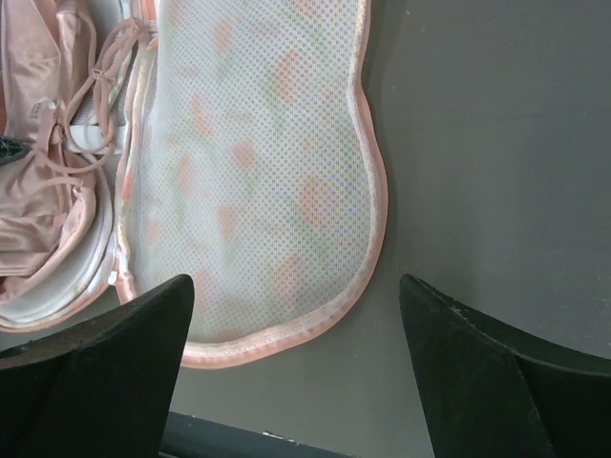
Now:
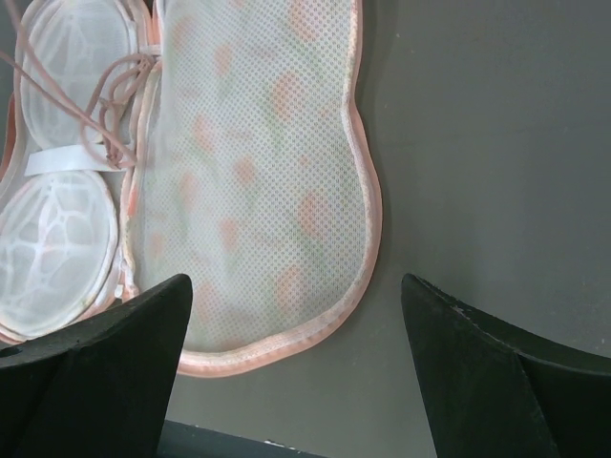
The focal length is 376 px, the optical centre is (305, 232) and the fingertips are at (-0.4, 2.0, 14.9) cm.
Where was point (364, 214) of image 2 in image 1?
[369, 201]
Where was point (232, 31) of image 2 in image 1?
[232, 6]
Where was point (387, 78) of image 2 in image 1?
[395, 59]
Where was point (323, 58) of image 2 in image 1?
[328, 36]
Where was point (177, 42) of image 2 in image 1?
[173, 17]
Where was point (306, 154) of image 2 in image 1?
[309, 138]
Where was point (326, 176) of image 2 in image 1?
[330, 161]
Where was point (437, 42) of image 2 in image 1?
[450, 20]
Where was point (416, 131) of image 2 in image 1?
[425, 115]
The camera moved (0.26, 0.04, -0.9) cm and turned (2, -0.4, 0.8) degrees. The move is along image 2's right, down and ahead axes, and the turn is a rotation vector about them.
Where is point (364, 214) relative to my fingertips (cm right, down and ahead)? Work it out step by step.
In image 1: (369, 201)
Lens distortion: small
Corrected for the turn = (369, 201) rotated by (-2, 0.4, -0.8) degrees = (371, 213)
Shift in x = 371 - 364 = 7 px, too small to triangulate
Estimated depth ~ 21.6 cm
Right of the camera = (x - centre x) * depth / focal length = (364 - 305) * 21.6 / 376 = 3.4 cm
Down from the camera = (y - centre y) * depth / focal length = (214 - 232) * 21.6 / 376 = -1.0 cm
From the fingertips = (right, down, depth) - fingertips = (3.4, -1.0, 21.6) - (-0.4, 2.0, 14.9) = (3.8, -3.0, 6.7) cm
Between the fingers? no
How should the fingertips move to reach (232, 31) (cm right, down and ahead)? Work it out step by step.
In image 1: (232, 6)
Lens distortion: small
Corrected for the turn = (232, 6) rotated by (-2, 0.4, -0.8) degrees = (233, 25)
Shift in y = 25 - 31 = -6 px, too small to triangulate
Estimated depth ~ 25.1 cm
Right of the camera ~ -4.9 cm
Down from the camera ~ -13.6 cm
From the fingertips = (right, down, depth) - fingertips = (-4.9, -13.6, 25.1) - (-0.4, 2.0, 14.9) = (-4.5, -15.6, 10.2) cm
Between the fingers? no
